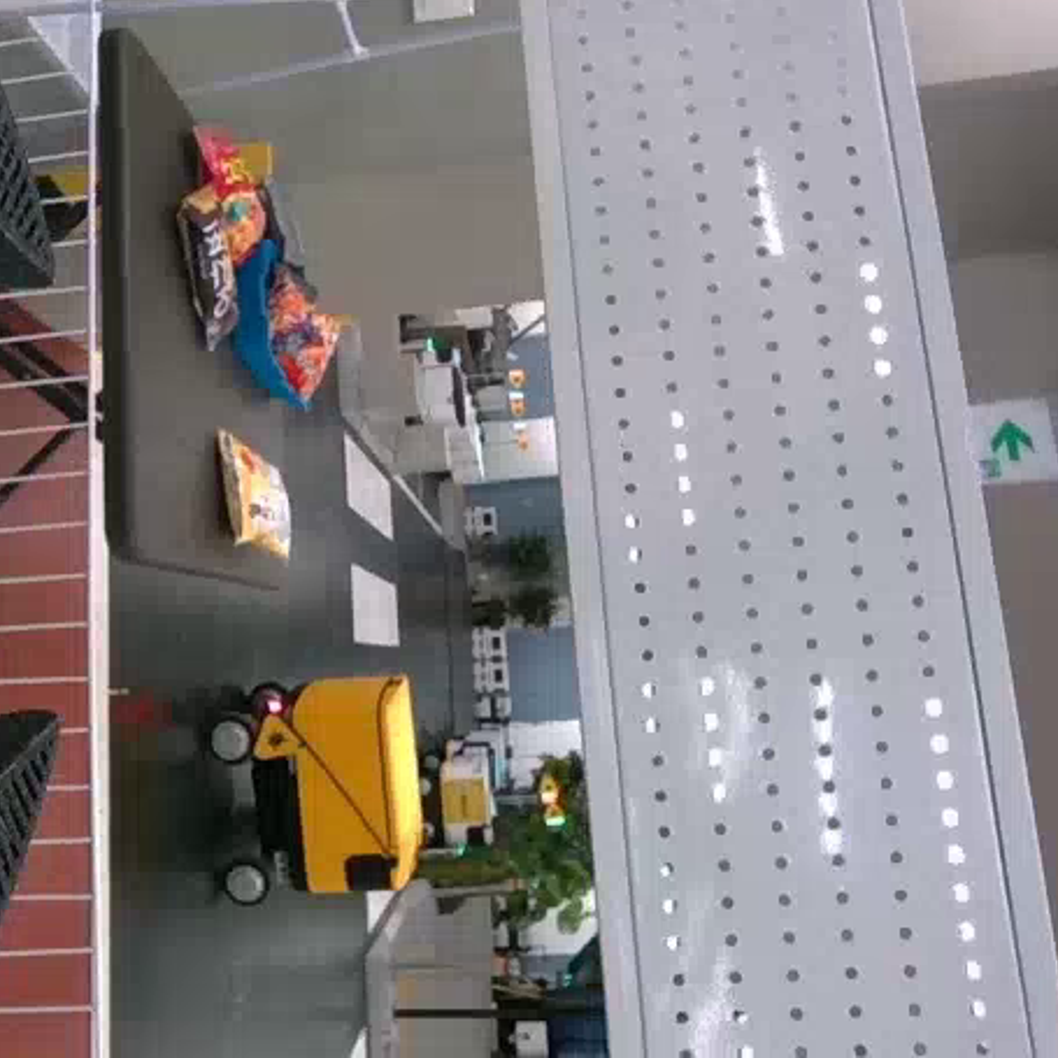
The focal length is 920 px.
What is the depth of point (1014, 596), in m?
2.177
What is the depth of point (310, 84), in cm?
179.1
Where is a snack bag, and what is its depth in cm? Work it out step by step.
Position in the image: (201, 215)
Edge pixels: (194, 192), (224, 335)
Apparent size = √((224 − 194)² + (335 − 192)²) = 146 px
True size ≈ 23.1 cm
Distance from the camera = focal length × true size ÷ apparent size = 920 × 23.1 ÷ 146 = 145.6 cm
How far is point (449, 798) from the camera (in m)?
6.953
